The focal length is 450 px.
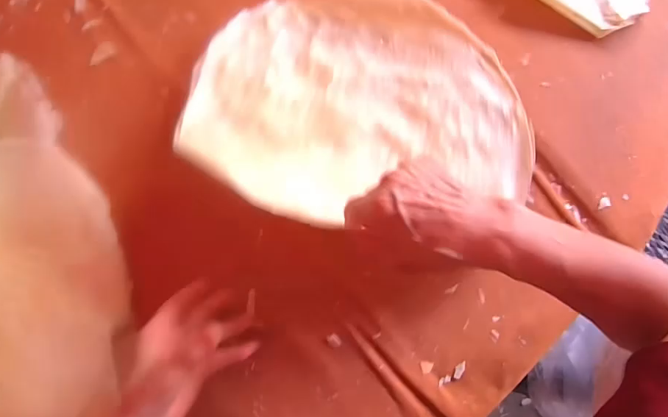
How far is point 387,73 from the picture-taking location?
1.601ft

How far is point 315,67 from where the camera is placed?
477mm

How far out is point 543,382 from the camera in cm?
89.4

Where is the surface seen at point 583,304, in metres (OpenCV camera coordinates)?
(0.176, 0.068, 0.276)

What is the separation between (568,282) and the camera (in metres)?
0.272

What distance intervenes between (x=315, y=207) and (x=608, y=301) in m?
0.249

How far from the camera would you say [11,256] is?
37.3cm

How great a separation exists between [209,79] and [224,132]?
0.228 feet

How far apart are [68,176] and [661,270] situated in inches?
21.88

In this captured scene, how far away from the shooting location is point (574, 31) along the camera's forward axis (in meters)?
0.536

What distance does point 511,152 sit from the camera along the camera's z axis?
47.6cm

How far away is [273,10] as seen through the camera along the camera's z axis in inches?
19.48

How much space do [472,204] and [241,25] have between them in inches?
13.16

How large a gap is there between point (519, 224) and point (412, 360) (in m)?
0.201

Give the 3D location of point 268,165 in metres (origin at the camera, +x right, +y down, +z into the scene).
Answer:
(-0.059, -0.039, 0.406)

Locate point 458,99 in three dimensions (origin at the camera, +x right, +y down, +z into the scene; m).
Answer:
(0.141, -0.121, 0.486)

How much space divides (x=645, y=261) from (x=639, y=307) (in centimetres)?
3.3

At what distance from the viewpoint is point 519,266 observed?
27.6cm
